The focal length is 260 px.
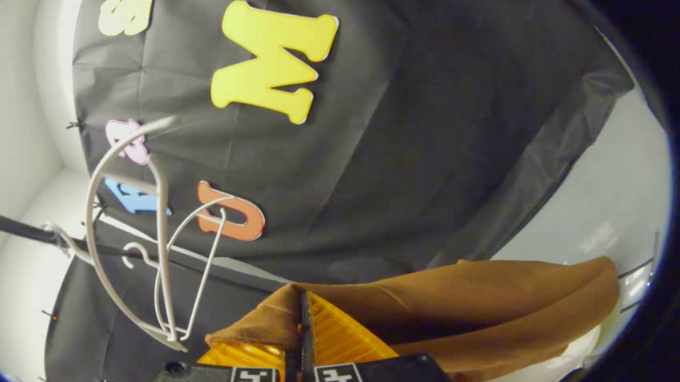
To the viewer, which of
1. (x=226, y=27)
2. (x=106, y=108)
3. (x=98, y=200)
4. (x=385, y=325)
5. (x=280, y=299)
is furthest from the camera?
(x=98, y=200)

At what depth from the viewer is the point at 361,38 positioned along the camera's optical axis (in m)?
0.56

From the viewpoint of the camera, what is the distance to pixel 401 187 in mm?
896

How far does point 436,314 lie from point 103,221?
1.65 metres

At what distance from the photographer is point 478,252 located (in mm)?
1169

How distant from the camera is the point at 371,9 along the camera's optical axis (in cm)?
49.8

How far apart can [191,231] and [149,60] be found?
0.86 metres

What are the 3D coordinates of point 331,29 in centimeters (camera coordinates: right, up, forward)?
(0.3, 46.5, 53.3)

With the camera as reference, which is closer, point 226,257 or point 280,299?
point 280,299

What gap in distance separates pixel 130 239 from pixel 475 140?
5.557ft

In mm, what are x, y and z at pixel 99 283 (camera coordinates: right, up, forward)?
(-1201, -559, 784)

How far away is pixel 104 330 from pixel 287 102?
4.833 feet

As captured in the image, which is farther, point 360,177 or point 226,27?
point 360,177

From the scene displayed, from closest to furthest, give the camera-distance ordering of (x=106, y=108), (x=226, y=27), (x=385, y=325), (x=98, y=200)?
(x=385, y=325) < (x=226, y=27) < (x=106, y=108) < (x=98, y=200)

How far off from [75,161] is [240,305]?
178.3cm

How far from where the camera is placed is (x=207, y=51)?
0.54 metres

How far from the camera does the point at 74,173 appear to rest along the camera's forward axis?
3.686ft

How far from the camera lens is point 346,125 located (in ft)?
2.38

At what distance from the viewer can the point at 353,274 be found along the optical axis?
125.0 cm

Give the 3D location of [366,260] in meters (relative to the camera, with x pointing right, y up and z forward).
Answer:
(0.135, -0.369, 1.166)

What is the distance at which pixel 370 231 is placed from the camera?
1021 mm

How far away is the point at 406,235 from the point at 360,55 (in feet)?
2.66

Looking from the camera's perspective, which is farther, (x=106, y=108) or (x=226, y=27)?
(x=106, y=108)
